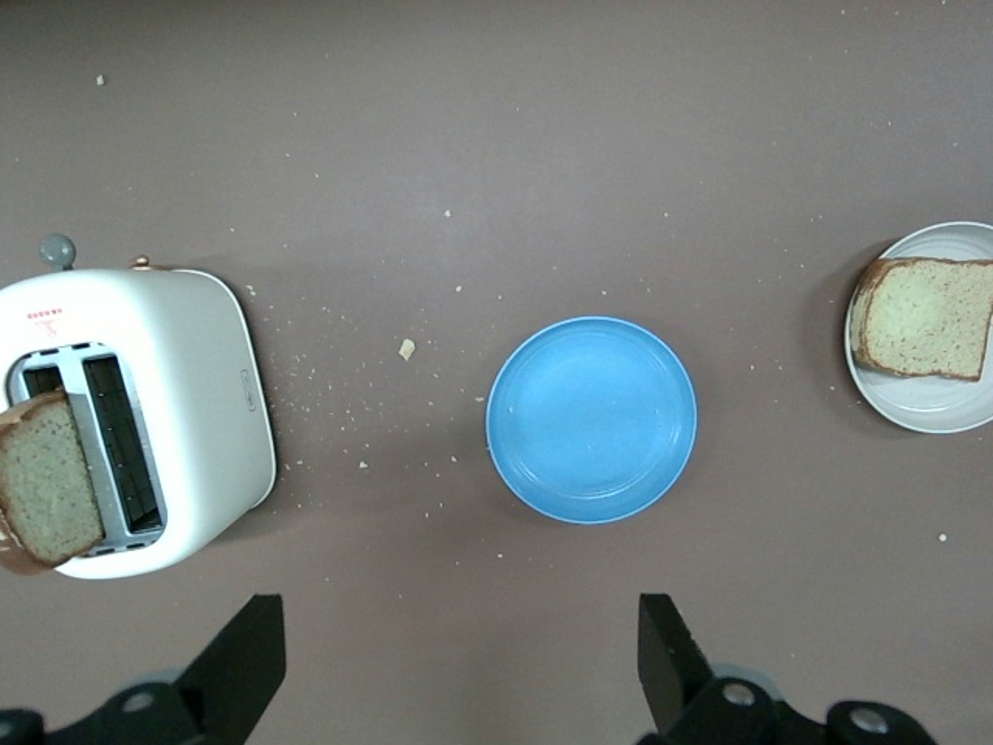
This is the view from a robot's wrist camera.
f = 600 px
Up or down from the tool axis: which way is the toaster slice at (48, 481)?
It's down in the gripper's frame.
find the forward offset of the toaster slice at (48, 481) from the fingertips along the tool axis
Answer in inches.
Looks like 8.7in.
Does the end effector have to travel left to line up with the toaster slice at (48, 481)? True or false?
true
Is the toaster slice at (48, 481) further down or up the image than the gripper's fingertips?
The toaster slice at (48, 481) is further up in the image.
